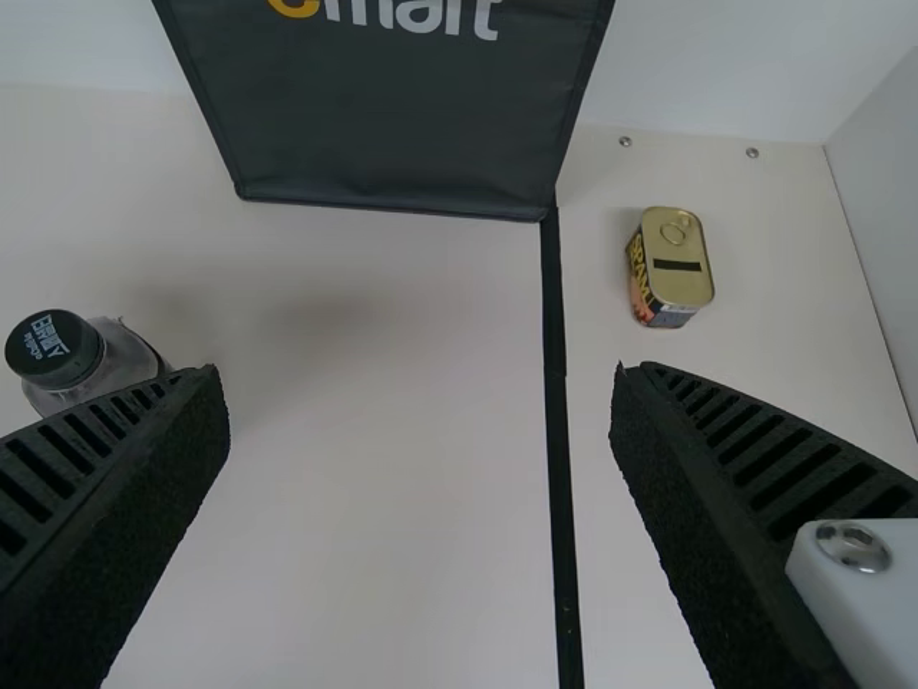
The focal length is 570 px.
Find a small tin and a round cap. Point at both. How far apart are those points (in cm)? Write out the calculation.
Small tin: pixel (667, 251), depth ≈ 47.9 cm
Round cap: pixel (52, 348), depth ≈ 28.3 cm
Gap across the image ≈ 39.3 cm
Depth gap = 47.9 - 28.3 = 19.6 cm
Distance = √(gap across the image² + depth gap²) = √(39.3² + 19.6²) = 43.9 cm
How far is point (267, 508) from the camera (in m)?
0.411
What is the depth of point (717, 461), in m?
0.083
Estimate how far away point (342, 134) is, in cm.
45.6
